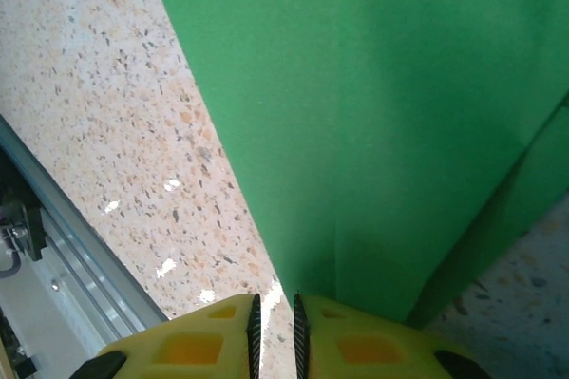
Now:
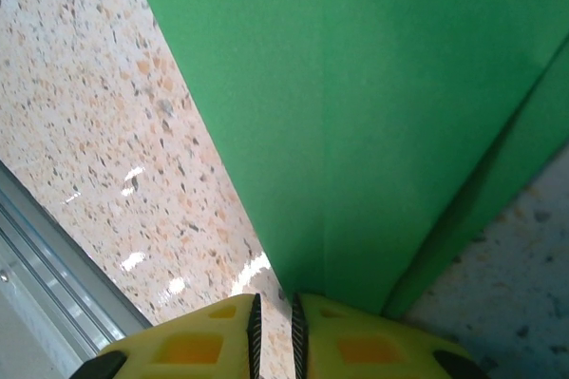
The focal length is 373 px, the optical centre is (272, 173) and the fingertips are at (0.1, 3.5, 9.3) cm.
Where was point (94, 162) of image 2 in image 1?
[140, 194]
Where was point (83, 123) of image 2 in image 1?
[130, 159]
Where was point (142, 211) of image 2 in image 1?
[182, 240]
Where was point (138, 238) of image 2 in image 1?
[176, 263]
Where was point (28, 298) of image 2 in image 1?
[75, 307]
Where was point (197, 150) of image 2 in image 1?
[231, 193]
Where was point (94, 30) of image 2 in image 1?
[143, 82]
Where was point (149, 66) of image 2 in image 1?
[191, 118]
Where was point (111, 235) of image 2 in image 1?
[153, 258]
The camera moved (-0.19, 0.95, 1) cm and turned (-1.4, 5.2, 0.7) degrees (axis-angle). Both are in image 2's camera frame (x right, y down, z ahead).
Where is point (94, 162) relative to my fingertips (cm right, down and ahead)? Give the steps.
In image 1: (140, 194)
Lens distortion: small
Corrected for the turn = (140, 194) rotated by (1.4, -5.2, -0.7) degrees = (101, 187)
Disparity in y = 187 - 162 = 25 px
Pixels from centre = 187 - 173 = 14 px
Depth = (focal length · move down - pixels from centre · move ahead) / disparity = (373 · 0.95 - 14 · 1) / 25 = (354.35 - 14) / 25 = 340.35 / 25 = 13.6 cm
Right of the camera = (x - centre x) · depth / focal length = (94 - 272) · 13.6 / 373 = -6.5 cm
Down from the camera = (y - centre y) · depth / focal length = (162 - 173) · 13.6 / 373 = -0.4 cm
From the fingertips = (right, down, depth) - fingertips = (-6.5, -0.4, 13.6) - (0.1, 3.5, 9.3) = (-6.6, -3.9, 4.3) cm
Would the fingertips close on that exact spot? no
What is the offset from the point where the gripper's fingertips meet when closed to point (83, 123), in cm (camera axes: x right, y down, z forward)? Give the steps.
In image 1: (130, 159)
Lens distortion: small
Corrected for the turn = (130, 159) rotated by (1.4, -5.2, -0.7) degrees = (89, 151)
Disparity in y = 151 - 123 = 28 px
Pixels from centre = 151 - 173 = -22 px
Depth = (focal length · move down - pixels from centre · move ahead) / disparity = (373 · 0.95 - (-22) · 1) / 28 = (354.35 - (-22)) / 28 = 376.35 / 28 = 13.4 cm
Right of the camera = (x - centre x) · depth / focal length = (83 - 272) · 13.4 / 373 = -6.8 cm
Down from the camera = (y - centre y) · depth / focal length = (123 - 173) · 13.4 / 373 = -1.8 cm
From the fingertips = (right, down, depth) - fingertips = (-6.8, -1.8, 13.4) - (0.1, 3.5, 9.3) = (-6.9, -5.3, 4.1) cm
Would the fingertips close on that exact spot? no
